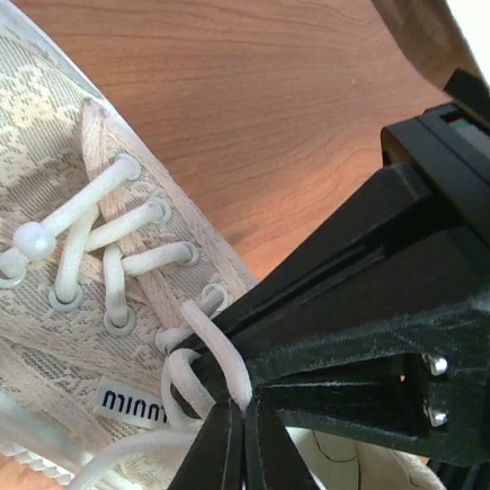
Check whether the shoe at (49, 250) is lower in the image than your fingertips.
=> No.
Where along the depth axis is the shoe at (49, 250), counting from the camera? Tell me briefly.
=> Roughly 10.7 centimeters from the viewpoint.
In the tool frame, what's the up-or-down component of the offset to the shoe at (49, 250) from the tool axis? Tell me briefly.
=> Move 3.1 centimeters up.
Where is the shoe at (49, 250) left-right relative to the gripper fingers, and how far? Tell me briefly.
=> Maybe 4.8 centimeters to the left.
